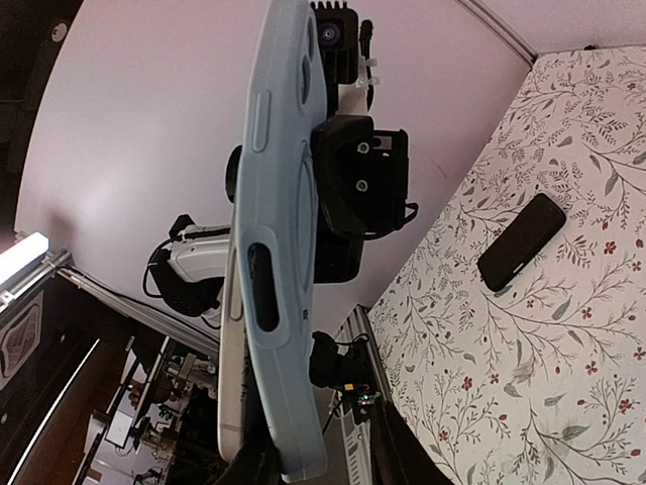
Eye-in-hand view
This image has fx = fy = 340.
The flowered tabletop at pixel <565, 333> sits 12.1 inches from the camera.
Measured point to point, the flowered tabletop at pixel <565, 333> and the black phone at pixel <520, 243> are 6.1 inches apart.
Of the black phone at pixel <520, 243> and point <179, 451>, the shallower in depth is the black phone at pixel <520, 243>.
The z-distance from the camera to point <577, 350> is 11.1 inches.
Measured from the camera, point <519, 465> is 10.6 inches away.
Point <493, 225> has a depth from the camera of 20.4 inches.
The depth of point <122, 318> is 33.8 inches.
